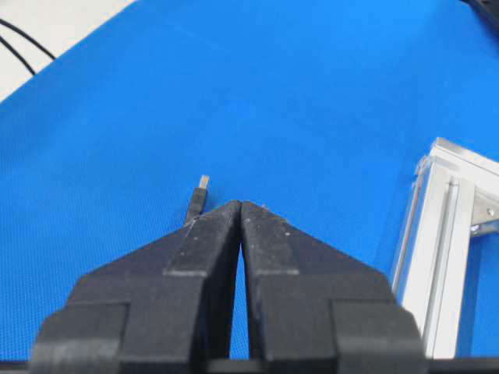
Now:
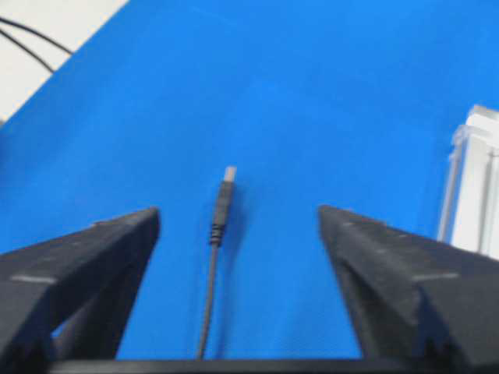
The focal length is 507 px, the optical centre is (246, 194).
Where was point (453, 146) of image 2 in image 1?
[416, 175]
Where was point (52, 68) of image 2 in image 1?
[34, 70]
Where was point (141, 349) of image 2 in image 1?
hidden
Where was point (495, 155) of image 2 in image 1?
[454, 184]
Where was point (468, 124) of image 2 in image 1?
[431, 154]
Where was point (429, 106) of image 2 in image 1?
[396, 137]
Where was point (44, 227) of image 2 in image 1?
[14, 217]
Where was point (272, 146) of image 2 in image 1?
[246, 160]
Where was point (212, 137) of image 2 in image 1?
[188, 147]
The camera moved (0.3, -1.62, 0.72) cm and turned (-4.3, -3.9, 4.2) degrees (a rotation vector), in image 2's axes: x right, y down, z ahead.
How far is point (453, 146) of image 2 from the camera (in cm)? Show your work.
Match in image 1: (416, 175)
Lens distortion: small
With the camera's turn undone = (416, 175) rotated by (4.3, 3.9, -4.2) degrees = (453, 122)
Parallax in y = 122 - 146 = -24 px
Pixels from centre = 122 - 194 = -72 px
Depth = (focal length * move down - pixels from centre * move ahead) / parallax = (507 * (-1.62) - (-72) * 0.72) / (-24) = (-821.34 - (-51.84)) / (-24) = -769.5 / (-24) = 32.1 cm
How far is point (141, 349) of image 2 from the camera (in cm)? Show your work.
Match in image 1: hidden, so can't triangulate
Depth ~ 22.4 cm
